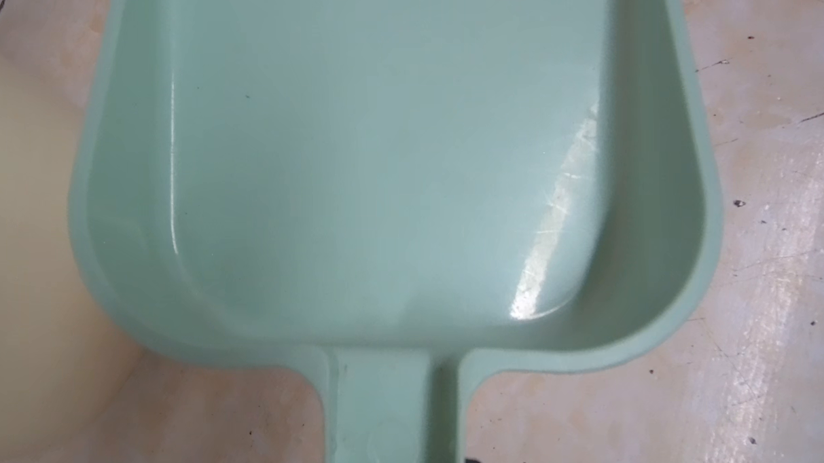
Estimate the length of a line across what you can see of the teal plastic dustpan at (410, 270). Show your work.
Real size ~ 12.6 cm
Opposite edges: (78, 260), (708, 279)
Apparent size = sqrt((708 - 78)**2 + (279 - 260)**2) = 630 px
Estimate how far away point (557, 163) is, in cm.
12.6
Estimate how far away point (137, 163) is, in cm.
11.4
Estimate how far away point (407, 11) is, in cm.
13.2
